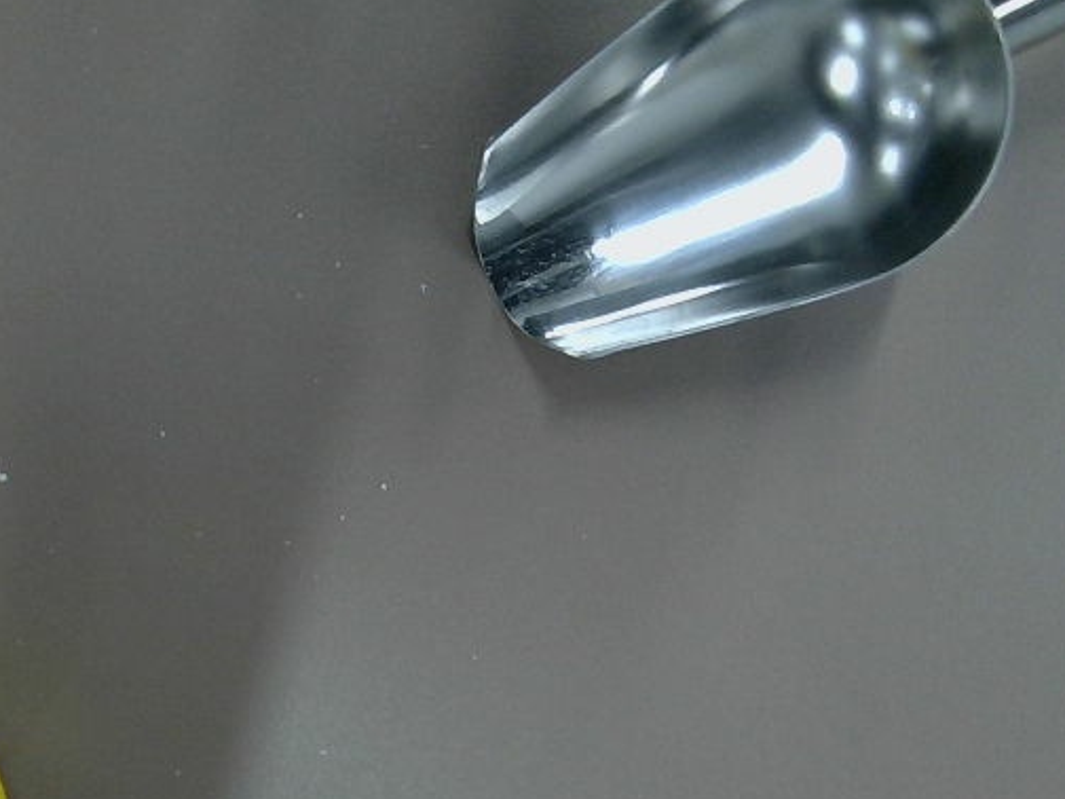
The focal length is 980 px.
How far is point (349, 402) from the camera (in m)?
0.307
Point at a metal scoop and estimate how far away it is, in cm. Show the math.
Pixel: (746, 163)
Endpoints: (474, 213), (1013, 78)
Apparent span = sqrt((1013 - 474)**2 + (213 - 78)**2) = 556 px
True span ~ 15.2 cm
Distance from the camera = focal length * true span / apparent span = 980 * 15.2 / 556 = 26.8 cm
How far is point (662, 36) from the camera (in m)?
0.276
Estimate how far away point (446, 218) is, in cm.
30.5
